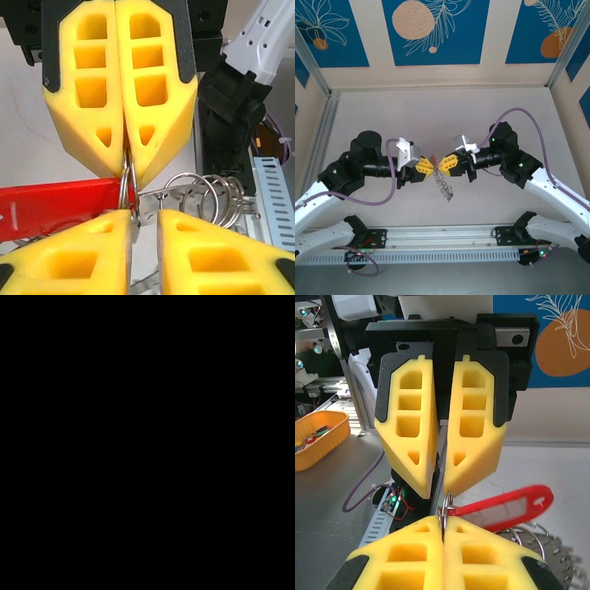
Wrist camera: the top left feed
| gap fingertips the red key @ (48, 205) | 32 millimetres |
